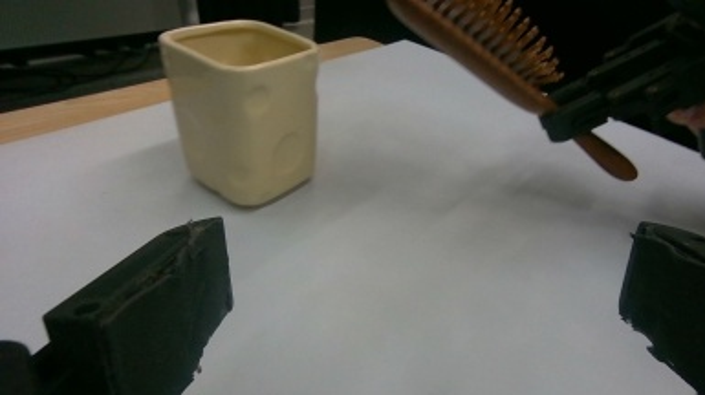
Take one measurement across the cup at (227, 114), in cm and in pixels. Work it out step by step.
Physical size ~ 9.7 cm
Endpoints: (174, 114), (315, 114)
Size in the image = 315 - 174 = 141 px
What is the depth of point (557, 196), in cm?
37.9
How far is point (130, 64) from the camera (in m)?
1.799
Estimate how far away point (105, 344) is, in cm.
5.5
